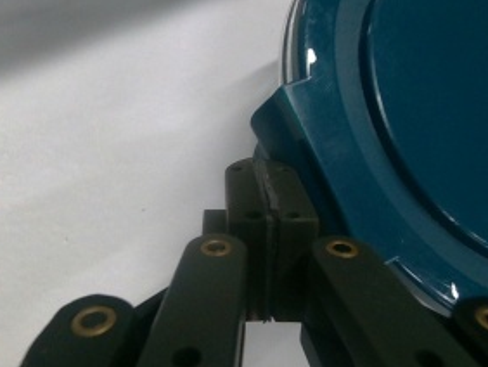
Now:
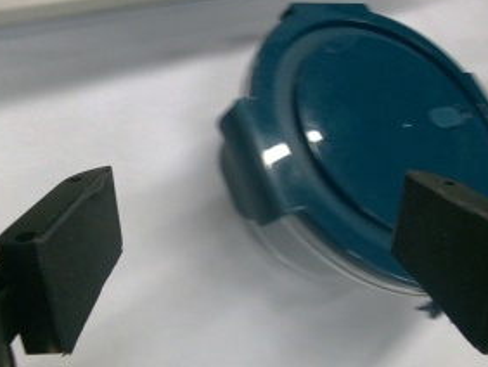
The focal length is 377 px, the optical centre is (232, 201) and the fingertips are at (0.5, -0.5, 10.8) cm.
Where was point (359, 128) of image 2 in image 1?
[459, 114]
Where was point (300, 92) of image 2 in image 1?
[372, 63]
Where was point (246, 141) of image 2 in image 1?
[302, 153]
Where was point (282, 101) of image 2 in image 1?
[349, 79]
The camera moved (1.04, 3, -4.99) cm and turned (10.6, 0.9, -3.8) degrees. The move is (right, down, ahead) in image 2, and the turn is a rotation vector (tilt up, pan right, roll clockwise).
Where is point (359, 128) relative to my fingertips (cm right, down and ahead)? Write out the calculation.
Same point in image 1: (459, 114)
Lens distortion: small
Corrected for the turn = (459, 114) rotated by (-10.6, -0.9, 3.8) degrees = (449, 200)
Shift in x = 449 - 359 = 90 px
Pixels from centre = 449 - 232 = 217 px
Depth = (focal length × move right - pixels from centre × move ahead) / shift = (377 × 1.04 - 217 × (-4.99)) / 90 = (392.08 - (-1082.83)) / 90 = 1474.91 / 90 = 16.4 cm
Right of the camera = (x - centre x) × depth / focal length = (359 - 232) × 16.4 / 377 = 5.5 cm
Down from the camera = (y - centre y) × depth / focal length = (128 - 201) × 16.4 / 377 = -3.2 cm
Offset = (right, down, depth) - fingertips = (5.5, -3.2, 16.4) - (0.5, -0.5, 10.8) = (5.0, -2.7, 5.6) cm
Would the fingertips close on that exact spot? no
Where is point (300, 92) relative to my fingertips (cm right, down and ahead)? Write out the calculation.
Same point in image 1: (372, 63)
Lens distortion: small
Corrected for the turn = (372, 63) rotated by (-10.6, -0.9, 3.8) degrees = (365, 147)
Shift in x = 365 - 300 = 65 px
Pixels from centre = 365 - 232 = 133 px
Depth = (focal length × move right - pixels from centre × move ahead) / shift = (377 × 1.04 - 133 × (-4.99)) / 65 = (392.08 - (-663.67)) / 65 = 1055.75 / 65 = 16.2 cm
Right of the camera = (x - centre x) × depth / focal length = (300 - 232) × 16.2 / 377 = 2.9 cm
Down from the camera = (y - centre y) × depth / focal length = (92 - 201) × 16.2 / 377 = -4.7 cm
Offset = (right, down, depth) - fingertips = (2.9, -4.7, 16.2) - (0.5, -0.5, 10.8) = (2.4, -4.2, 5.4) cm
Would the fingertips close on that exact spot? no
